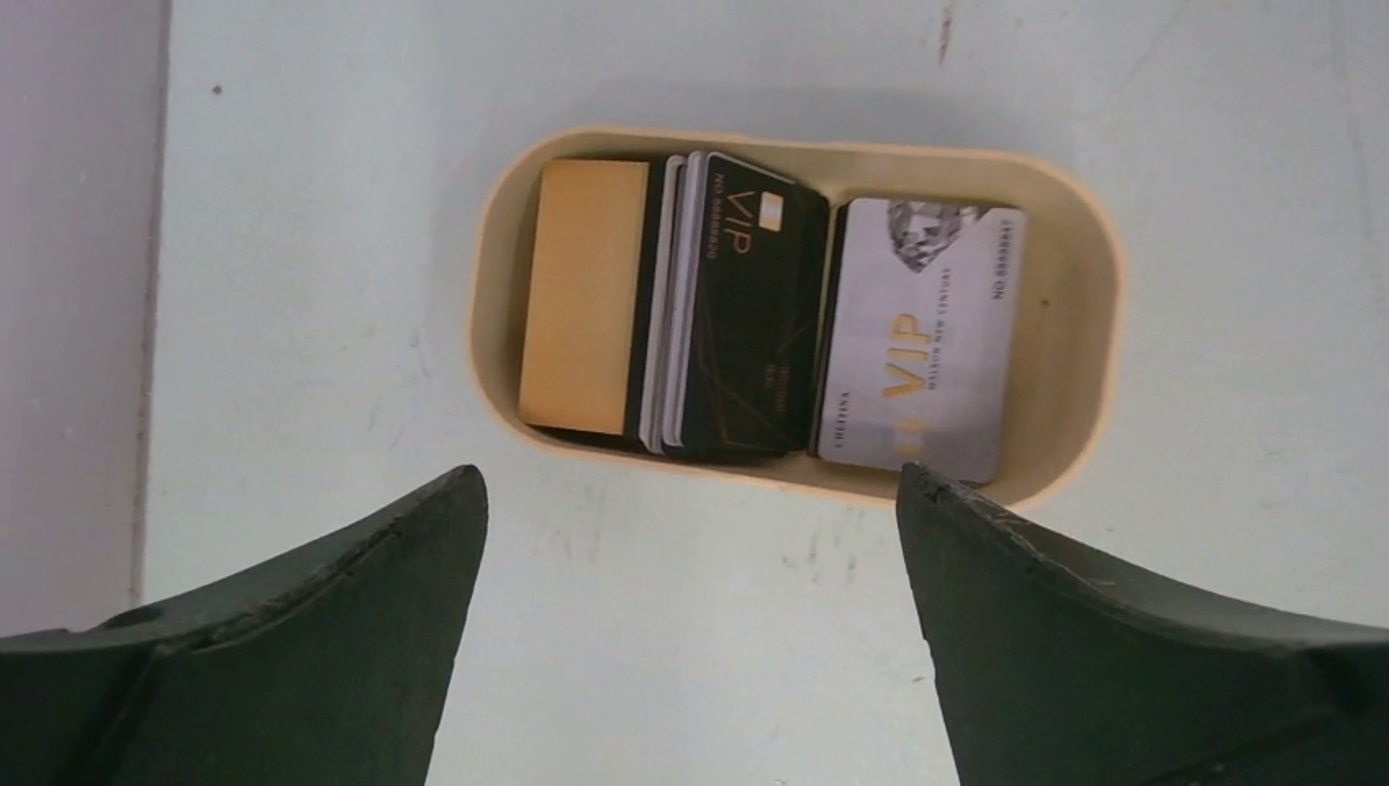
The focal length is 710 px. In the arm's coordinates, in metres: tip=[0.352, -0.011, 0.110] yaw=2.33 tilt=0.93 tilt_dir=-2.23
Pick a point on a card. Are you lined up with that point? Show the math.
Card: at (927, 254)
Spot straight below the gripper: (739, 460)
Gap right in the image ≈ 0.058 m
Gap up in the image ≈ 0.064 m
Image right, in the arm's axes = (cos(yaw), sin(yaw)) = (cos(2.33), sin(2.33)) = (-0.688, 0.725)
Image up, in the arm's axes = (-sin(yaw), cos(yaw)) = (-0.725, -0.688)
Move = gap right × image right + gap up × image up = 0.058 × (-0.688, 0.725) + 0.064 × (-0.725, -0.688) = (-0.086, -0.002) m
Target = tip + move = (0.352, -0.011) + (-0.086, -0.002) = (0.266, -0.013) m
Length of the move = √((-0.086)² + (-0.002)²) = 0.086 m
Lined up (within 0.02 m)? 0.086 ≥ 0.02, so no
